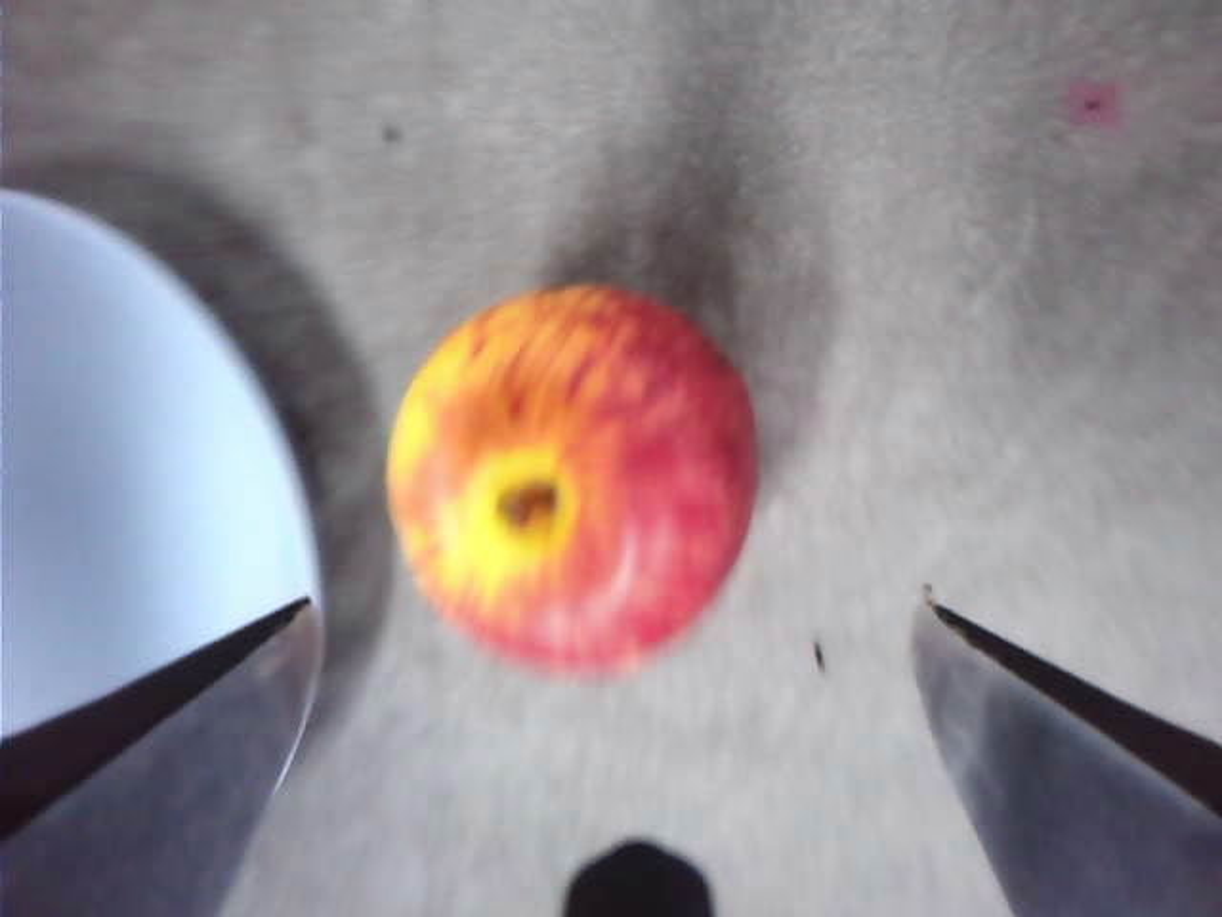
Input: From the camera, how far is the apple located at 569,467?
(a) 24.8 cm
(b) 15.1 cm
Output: b
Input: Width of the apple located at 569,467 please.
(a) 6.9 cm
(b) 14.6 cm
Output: a
